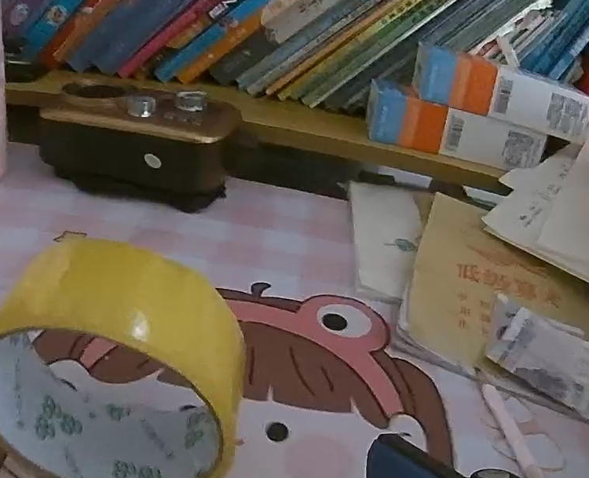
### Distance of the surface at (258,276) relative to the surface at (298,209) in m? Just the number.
0.09

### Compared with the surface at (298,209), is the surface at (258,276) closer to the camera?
yes

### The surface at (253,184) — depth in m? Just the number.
0.43

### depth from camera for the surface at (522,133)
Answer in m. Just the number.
0.43

